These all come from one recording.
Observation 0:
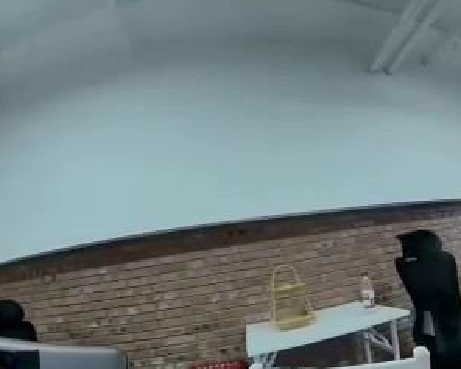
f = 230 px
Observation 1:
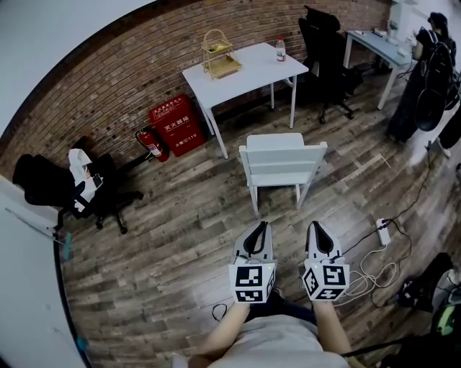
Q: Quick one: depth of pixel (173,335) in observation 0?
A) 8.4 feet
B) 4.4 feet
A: B)
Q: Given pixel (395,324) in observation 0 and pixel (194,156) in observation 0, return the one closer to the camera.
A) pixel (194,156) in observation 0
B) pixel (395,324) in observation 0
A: B)
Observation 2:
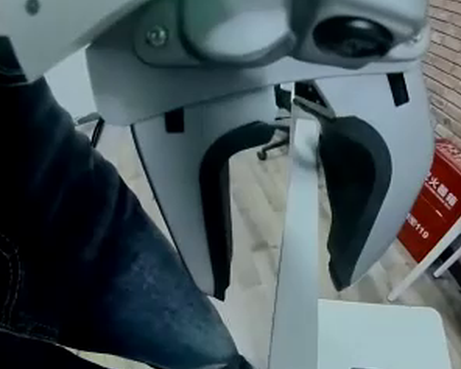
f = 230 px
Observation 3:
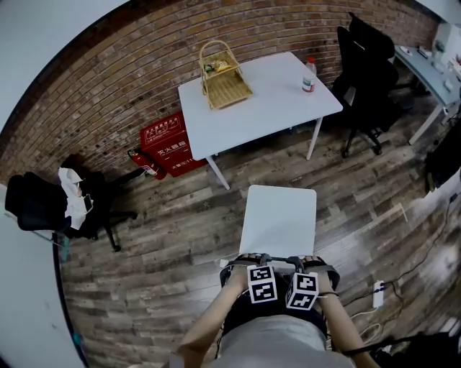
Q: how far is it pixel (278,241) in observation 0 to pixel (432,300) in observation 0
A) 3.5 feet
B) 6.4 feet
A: A)
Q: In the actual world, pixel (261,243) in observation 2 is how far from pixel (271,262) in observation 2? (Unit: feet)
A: 0.4 feet
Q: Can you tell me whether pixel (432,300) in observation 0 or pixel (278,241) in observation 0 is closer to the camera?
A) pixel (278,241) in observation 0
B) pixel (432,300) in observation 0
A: B)
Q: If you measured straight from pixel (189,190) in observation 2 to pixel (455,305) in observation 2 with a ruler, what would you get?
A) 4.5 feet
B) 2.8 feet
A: A)
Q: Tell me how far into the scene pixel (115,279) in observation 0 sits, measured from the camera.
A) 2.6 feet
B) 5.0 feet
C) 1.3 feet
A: B)
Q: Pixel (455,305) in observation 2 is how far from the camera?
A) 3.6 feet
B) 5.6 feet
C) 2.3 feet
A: C)
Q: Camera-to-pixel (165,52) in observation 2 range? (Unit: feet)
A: 0.3 feet
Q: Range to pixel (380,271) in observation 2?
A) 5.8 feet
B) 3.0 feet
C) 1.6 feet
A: B)
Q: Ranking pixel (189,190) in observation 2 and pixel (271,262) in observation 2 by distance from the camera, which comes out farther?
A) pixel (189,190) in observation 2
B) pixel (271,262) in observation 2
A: B)
